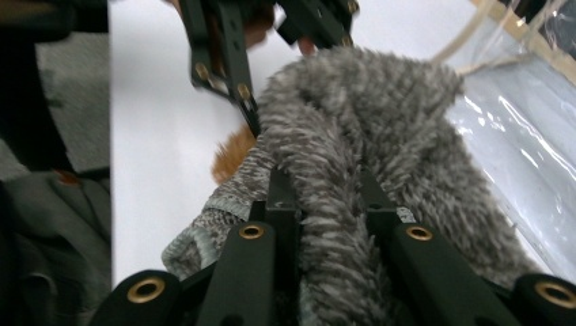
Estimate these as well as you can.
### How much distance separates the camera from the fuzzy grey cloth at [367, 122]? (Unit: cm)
Depth: 10.1 centimetres.

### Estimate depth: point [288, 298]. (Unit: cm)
I'd say 7.2 centimetres.

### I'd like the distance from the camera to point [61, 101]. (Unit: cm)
Estimated at 115.3 centimetres.

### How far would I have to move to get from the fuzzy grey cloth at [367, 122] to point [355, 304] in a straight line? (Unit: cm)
Around 5.9 centimetres.

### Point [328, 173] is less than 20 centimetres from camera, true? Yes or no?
yes

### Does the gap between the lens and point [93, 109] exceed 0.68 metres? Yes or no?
yes

